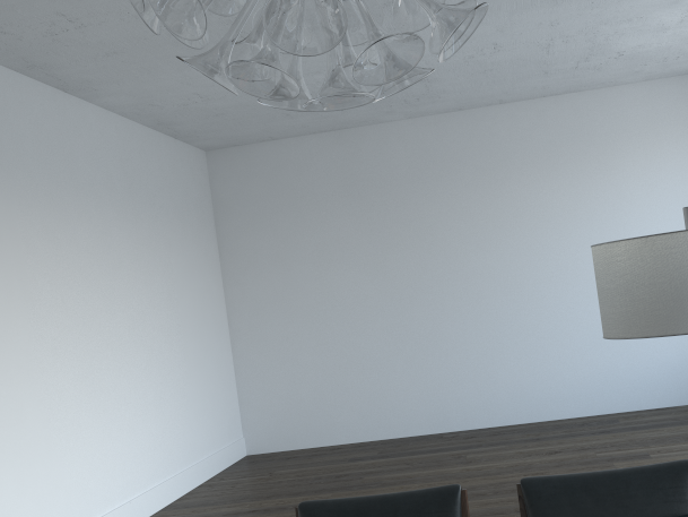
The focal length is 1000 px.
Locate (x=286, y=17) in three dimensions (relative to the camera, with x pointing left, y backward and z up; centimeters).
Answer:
(7, -119, 28)

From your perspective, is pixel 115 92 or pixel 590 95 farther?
pixel 590 95

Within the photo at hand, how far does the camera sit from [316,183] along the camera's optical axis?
1044 centimetres

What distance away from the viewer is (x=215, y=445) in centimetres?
958

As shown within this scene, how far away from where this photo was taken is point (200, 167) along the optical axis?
10394mm

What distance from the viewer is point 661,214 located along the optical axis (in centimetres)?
982

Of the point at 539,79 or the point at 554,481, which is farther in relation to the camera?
the point at 539,79

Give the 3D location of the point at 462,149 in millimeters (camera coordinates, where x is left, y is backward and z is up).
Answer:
(-1207, -10182, 1100)

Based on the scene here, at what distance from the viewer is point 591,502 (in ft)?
11.6

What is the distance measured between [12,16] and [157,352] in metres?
3.56

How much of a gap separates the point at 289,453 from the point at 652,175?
4586 millimetres

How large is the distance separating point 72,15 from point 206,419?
4.71 meters

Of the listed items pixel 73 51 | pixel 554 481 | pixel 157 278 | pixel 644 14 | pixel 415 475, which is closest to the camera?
pixel 554 481

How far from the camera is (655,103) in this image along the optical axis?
388 inches

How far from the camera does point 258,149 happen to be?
10.5 meters

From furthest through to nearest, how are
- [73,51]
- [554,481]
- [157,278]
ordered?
[157,278]
[73,51]
[554,481]

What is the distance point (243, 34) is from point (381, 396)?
190 inches

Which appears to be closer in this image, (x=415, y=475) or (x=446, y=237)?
(x=415, y=475)

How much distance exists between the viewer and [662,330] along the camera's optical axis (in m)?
1.95

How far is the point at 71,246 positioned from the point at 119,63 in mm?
1320

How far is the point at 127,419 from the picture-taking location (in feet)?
25.1

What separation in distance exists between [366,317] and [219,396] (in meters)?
1.69

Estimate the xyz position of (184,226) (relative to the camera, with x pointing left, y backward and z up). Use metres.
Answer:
(1.52, -9.63, 0.30)
